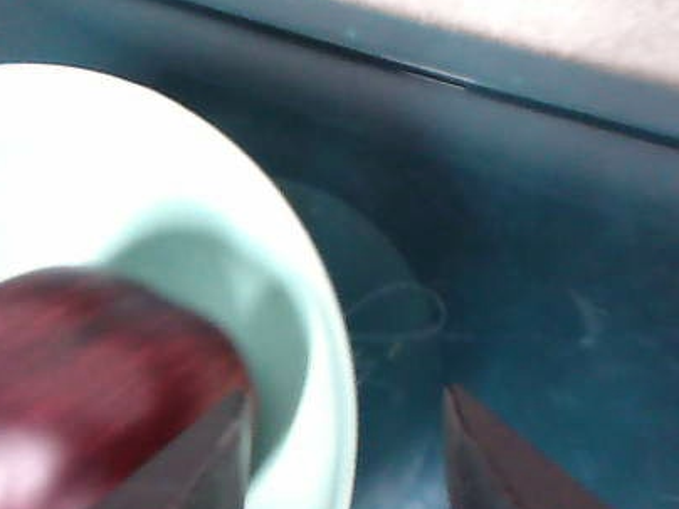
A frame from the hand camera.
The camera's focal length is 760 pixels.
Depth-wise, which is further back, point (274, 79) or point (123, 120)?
Point (274, 79)

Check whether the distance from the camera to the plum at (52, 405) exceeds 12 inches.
No

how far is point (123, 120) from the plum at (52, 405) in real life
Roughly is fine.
2 inches

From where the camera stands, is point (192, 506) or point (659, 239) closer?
Point (192, 506)

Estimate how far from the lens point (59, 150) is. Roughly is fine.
6 inches

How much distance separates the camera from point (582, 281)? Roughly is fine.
6 inches

